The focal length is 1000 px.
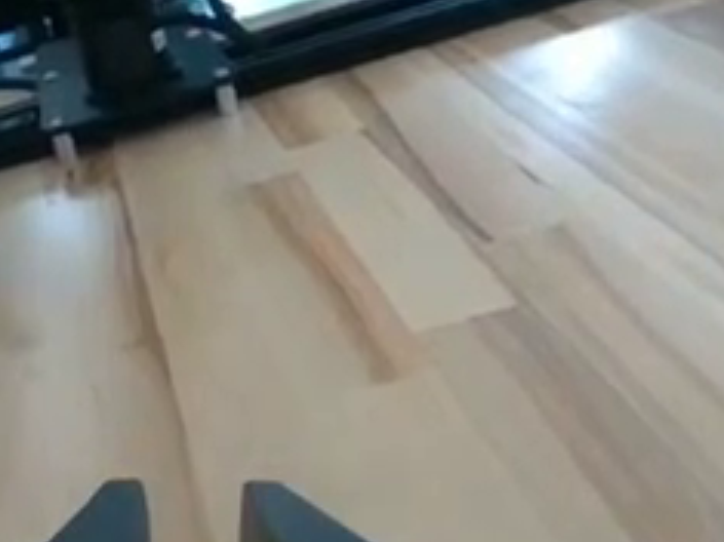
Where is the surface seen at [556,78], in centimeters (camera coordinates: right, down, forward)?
(9.9, -10.2, 59.4)

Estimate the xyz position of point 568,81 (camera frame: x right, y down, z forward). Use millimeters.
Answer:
(103, -99, 586)

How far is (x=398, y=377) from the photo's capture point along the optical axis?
0.376 m

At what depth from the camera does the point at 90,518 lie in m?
0.089

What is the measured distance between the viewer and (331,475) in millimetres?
333

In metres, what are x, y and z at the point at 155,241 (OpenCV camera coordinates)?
(-0.104, -0.015, 0.501)

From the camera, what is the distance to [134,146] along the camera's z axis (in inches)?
24.20

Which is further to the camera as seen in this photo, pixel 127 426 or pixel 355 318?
pixel 355 318

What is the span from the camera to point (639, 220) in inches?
17.67

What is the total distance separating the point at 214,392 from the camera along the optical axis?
1.248 ft

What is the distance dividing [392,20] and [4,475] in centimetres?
43.0

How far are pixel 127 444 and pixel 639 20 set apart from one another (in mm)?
428

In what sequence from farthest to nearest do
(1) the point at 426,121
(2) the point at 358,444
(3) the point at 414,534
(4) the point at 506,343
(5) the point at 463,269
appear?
(1) the point at 426,121 → (5) the point at 463,269 → (4) the point at 506,343 → (2) the point at 358,444 → (3) the point at 414,534

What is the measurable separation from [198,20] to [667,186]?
0.340 meters

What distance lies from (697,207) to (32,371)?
0.279 meters

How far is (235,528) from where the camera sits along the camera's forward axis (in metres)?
0.316

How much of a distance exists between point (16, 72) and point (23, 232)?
26.0 cm

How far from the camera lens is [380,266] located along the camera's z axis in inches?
17.60

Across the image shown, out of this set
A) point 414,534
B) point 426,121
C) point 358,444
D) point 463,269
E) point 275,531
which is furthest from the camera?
point 426,121

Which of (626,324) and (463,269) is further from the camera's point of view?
(463,269)

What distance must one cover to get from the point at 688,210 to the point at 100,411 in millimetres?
250

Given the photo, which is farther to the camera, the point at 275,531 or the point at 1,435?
the point at 1,435

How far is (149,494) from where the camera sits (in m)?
0.334
